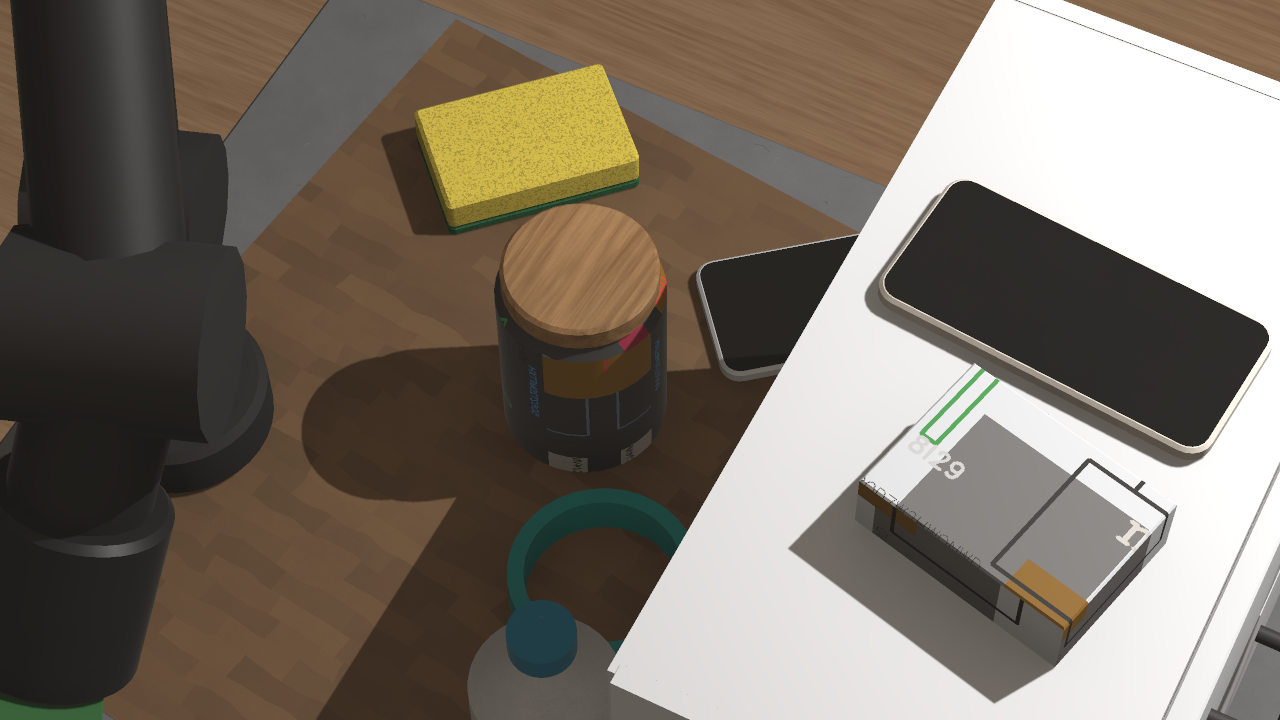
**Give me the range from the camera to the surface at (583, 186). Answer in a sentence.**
From where the picture was taken, the surface at (583, 186) is about 1.51 m away.

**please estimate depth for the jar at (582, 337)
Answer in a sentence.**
Relative to the camera, the jar at (582, 337) sits at a depth of 1.33 m.

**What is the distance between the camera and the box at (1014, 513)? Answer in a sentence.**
Along the camera's viewing axis, the box at (1014, 513) is 1.06 m out.

